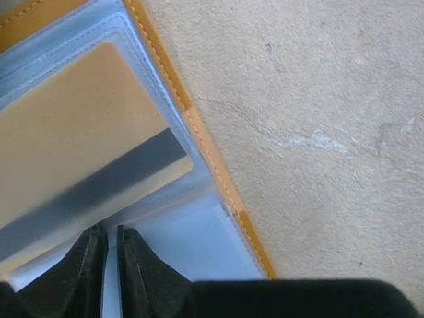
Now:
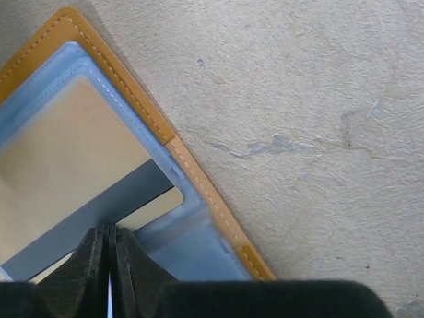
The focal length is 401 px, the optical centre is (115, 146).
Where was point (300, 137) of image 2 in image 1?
[339, 138]
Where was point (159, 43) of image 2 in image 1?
[234, 18]
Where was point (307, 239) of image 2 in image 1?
[317, 231]
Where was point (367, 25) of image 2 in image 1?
out of view
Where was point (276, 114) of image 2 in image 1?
[324, 112]
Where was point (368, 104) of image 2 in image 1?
[404, 120]
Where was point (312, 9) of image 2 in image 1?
[383, 23]
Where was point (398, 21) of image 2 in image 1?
out of view
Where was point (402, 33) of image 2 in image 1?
out of view
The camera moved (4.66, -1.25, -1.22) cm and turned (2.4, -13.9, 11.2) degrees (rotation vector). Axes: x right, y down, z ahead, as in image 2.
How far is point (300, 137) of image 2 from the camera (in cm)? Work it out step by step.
In image 1: (339, 138)
Lens distortion: small
Without the rotation = (339, 138) rotated by (-2.4, 13.9, -11.2) degrees = (483, 93)
Shift in x = 483 - 300 = 183 px
Pixels from centre = 483 - 115 = 368 px
Depth = (focal length * move right - pixels from centre * move ahead) / shift = (401 * 4.66 - 368 * (-1.22)) / 183 = (1868.66 - (-448.96)) / 183 = 2317.62 / 183 = 12.7 cm
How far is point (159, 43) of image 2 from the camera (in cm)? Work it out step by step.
In image 1: (234, 18)
Lens distortion: small
Without the rotation = (234, 18) rotated by (-2.4, 13.9, -11.2) degrees = (318, -8)
Shift in x = 318 - 159 = 159 px
Pixels from centre = 318 - 115 = 203 px
Depth = (focal length * move right - pixels from centre * move ahead) / shift = (401 * 4.66 - 203 * (-1.22)) / 159 = (1868.66 - (-247.66)) / 159 = 2116.32 / 159 = 13.3 cm
